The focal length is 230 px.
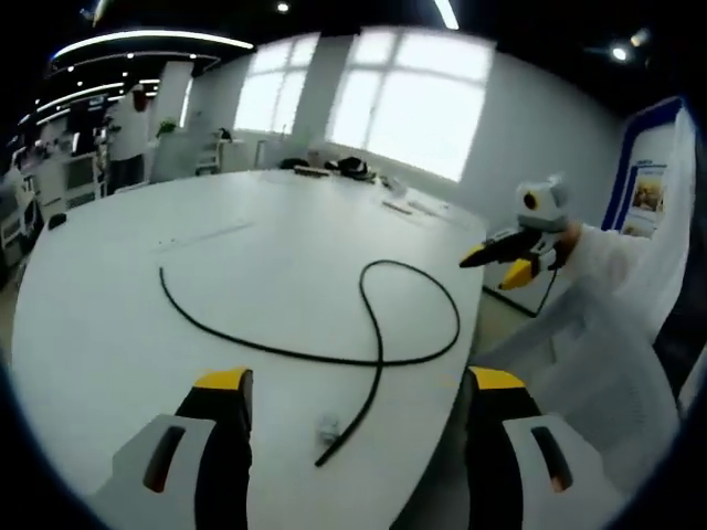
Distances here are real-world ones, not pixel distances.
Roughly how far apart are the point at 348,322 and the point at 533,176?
231.1 centimetres

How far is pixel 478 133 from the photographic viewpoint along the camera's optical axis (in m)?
1.749

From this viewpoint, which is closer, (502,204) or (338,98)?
(502,204)

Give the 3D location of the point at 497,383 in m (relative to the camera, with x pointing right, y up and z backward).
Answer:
(0.062, -0.052, -0.080)

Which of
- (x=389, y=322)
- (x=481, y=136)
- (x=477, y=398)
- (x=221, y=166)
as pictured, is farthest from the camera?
(x=221, y=166)

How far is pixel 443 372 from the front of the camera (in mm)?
305

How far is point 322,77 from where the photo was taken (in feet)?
7.290

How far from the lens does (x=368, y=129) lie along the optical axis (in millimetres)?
2283

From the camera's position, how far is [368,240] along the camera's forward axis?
0.651 m

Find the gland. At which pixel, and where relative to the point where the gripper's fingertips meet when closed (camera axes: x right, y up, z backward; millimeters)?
[328,422], offset (-33, -108, -93)

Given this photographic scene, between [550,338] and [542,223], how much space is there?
6.26 inches

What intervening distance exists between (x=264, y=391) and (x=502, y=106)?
2.595 metres

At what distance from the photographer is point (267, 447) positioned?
0.165m

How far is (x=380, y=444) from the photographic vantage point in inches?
7.74

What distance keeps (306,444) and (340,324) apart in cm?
19.2

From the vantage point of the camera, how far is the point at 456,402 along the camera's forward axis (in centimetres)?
27.3

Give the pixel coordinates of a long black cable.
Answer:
[376, 320]

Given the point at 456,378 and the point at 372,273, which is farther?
the point at 372,273

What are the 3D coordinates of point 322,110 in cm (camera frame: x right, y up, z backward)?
(-42.9, 193.3, -241.1)
